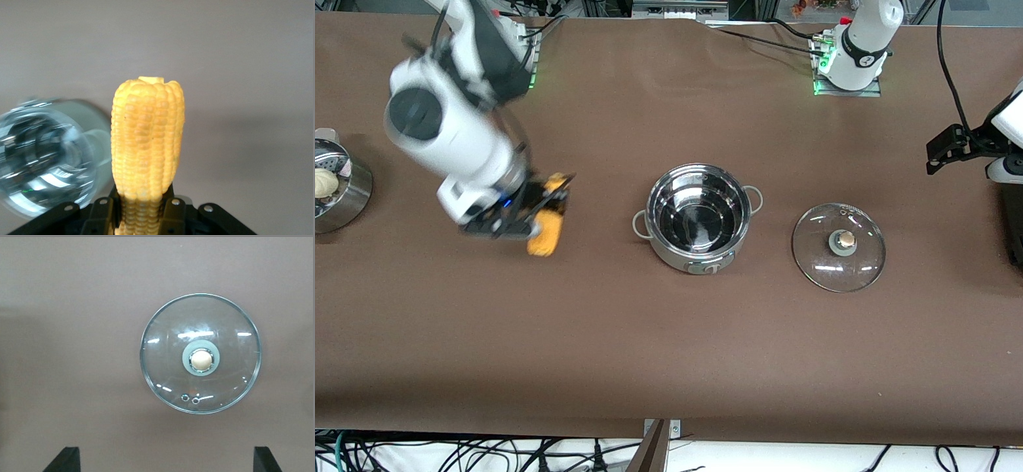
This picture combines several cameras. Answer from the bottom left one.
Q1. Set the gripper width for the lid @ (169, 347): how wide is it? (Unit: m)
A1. about 0.241 metres

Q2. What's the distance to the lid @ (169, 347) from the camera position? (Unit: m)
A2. about 0.586 metres

